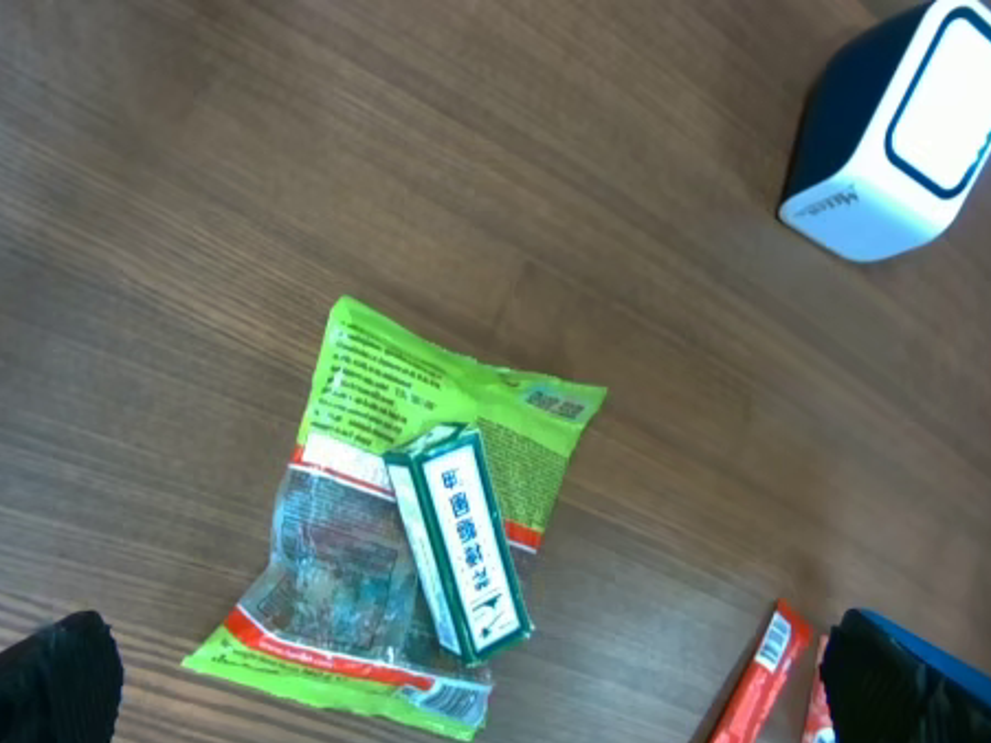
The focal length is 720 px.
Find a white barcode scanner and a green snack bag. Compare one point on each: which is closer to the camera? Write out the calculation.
White barcode scanner: pixel (921, 86), depth ~ 37.0 cm
Green snack bag: pixel (326, 638), depth ~ 28.1 cm
Comparison: 28.1 < 37.0
Answer: green snack bag
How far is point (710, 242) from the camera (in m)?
0.408
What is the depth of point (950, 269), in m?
0.503
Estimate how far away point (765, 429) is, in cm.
42.6
